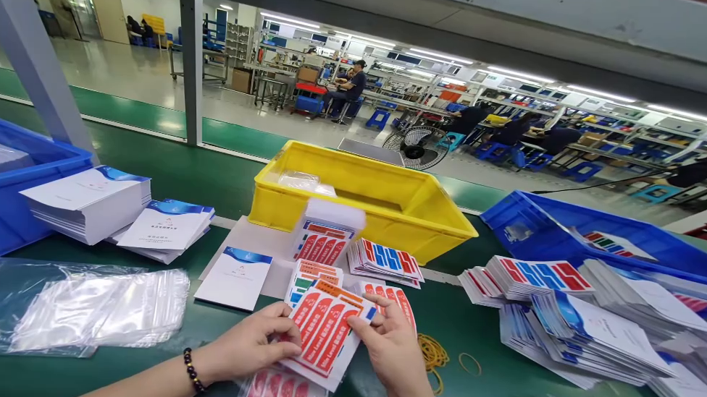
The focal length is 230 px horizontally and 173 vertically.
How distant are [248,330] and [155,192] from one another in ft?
2.391

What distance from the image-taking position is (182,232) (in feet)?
1.071

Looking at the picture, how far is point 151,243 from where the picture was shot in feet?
0.939

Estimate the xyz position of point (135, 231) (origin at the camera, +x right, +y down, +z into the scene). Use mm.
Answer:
(-351, 71, 291)

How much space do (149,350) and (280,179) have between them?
0.587m

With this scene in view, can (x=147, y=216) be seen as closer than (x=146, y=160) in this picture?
Yes

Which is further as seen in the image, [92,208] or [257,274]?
[257,274]

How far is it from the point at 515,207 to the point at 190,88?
1.175m

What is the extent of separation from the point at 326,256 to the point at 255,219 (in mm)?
204

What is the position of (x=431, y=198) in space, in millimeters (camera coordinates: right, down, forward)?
(201, 1, 718)

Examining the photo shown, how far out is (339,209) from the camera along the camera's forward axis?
444 millimetres

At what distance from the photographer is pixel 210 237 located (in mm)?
434

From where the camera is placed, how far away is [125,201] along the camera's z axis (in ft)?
0.955

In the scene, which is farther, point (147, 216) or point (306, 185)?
point (306, 185)

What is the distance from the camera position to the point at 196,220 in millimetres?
360

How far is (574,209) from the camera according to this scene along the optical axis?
1.126 meters

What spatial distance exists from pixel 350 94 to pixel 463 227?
4852 mm

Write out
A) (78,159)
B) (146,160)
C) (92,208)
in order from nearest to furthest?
(92,208)
(78,159)
(146,160)

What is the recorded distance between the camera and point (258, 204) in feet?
1.568

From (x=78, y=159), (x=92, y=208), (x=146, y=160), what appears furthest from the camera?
(x=146, y=160)

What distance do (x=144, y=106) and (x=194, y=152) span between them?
5.143 meters

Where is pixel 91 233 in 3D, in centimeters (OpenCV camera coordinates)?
(-39.2, 7.0, 25.1)

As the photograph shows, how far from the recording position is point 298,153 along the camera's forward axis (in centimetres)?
70.8
